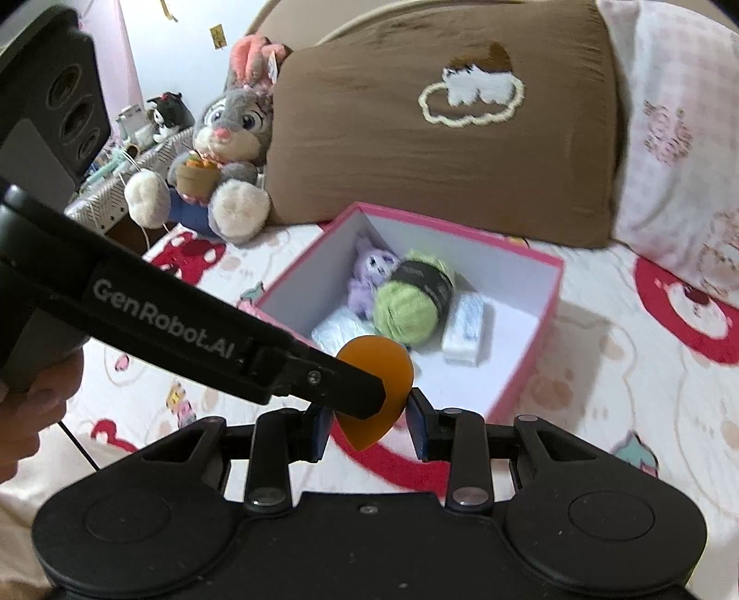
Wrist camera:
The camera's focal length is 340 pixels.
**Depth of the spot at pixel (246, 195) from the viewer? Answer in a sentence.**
The spot at pixel (246, 195) has a depth from the camera of 23 inches.

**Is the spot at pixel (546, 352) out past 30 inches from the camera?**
No

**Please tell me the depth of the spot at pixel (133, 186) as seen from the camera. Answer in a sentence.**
From the lens, the spot at pixel (133, 186) is about 21 inches away.

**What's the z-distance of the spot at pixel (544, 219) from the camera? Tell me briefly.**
The spot at pixel (544, 219) sits 16 inches from the camera.

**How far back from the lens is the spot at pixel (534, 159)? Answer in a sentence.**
Judging by eye, the spot at pixel (534, 159) is 14 inches from the camera.

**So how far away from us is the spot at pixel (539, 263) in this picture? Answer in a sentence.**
In this image, the depth of the spot at pixel (539, 263) is roughly 12 inches.

